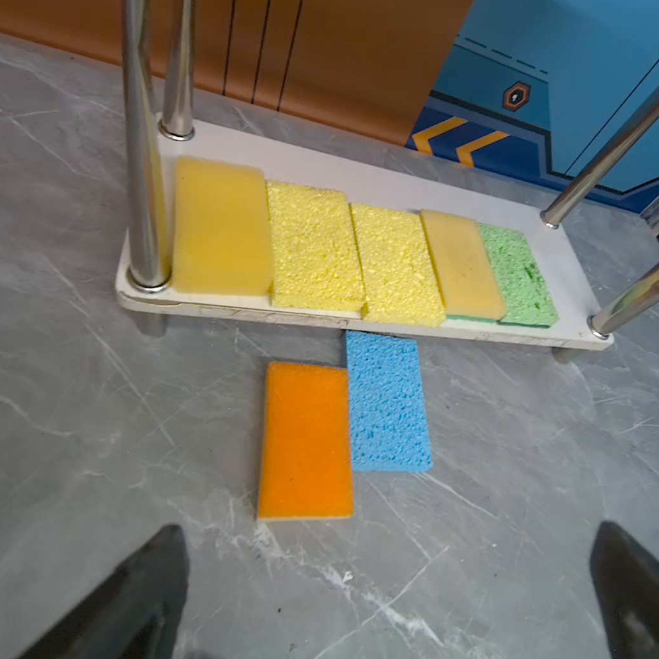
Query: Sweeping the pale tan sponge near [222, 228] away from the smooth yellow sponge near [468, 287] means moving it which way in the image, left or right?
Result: left
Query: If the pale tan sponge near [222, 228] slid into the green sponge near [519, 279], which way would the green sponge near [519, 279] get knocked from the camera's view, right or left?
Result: right
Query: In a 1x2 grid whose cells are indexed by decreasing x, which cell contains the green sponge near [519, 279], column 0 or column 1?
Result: column 0
